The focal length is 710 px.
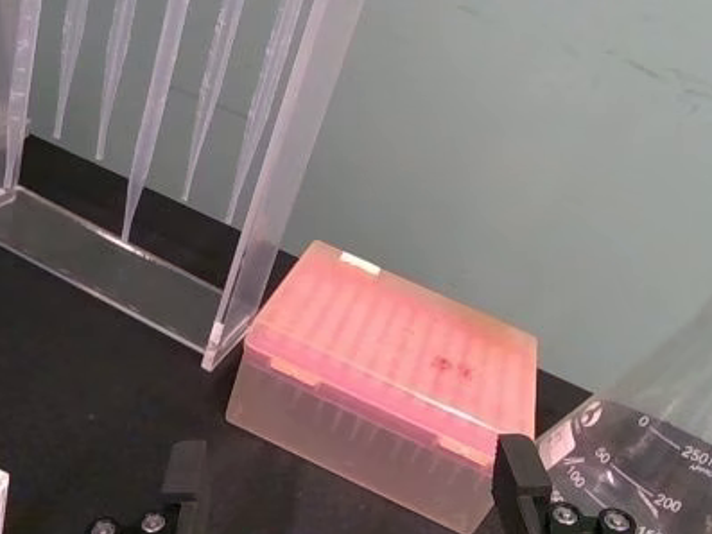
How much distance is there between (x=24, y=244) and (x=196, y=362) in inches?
4.31

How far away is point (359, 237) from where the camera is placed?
77.0cm

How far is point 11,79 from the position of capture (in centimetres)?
31.1

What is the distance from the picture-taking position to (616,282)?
2.393 ft

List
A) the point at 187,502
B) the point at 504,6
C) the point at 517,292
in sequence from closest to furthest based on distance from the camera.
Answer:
the point at 187,502 → the point at 504,6 → the point at 517,292

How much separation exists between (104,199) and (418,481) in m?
0.24

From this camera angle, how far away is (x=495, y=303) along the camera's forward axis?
77.3 centimetres

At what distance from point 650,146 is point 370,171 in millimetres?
262

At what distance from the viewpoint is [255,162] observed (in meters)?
0.31

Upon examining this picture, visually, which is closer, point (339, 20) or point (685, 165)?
point (339, 20)

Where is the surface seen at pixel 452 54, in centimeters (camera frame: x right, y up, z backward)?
(8.8, 19.6, -65.1)

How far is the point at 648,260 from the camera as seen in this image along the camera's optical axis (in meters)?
0.71

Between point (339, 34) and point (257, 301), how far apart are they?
13.7cm

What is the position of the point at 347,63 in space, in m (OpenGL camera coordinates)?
(-0.009, 0.197, -0.675)

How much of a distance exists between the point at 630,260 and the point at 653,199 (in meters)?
0.07

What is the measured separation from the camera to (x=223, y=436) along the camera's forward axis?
0.29 m

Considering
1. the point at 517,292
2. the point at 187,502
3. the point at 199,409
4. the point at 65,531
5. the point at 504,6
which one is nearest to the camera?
the point at 187,502

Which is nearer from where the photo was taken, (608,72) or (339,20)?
(339,20)

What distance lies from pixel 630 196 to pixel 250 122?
49.6 cm

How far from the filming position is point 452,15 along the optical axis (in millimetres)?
634

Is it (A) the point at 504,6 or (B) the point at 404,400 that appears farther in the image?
(A) the point at 504,6

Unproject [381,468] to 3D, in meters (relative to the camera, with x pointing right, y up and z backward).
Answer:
(0.010, -0.082, -0.293)

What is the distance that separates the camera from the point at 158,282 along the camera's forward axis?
35.5 cm
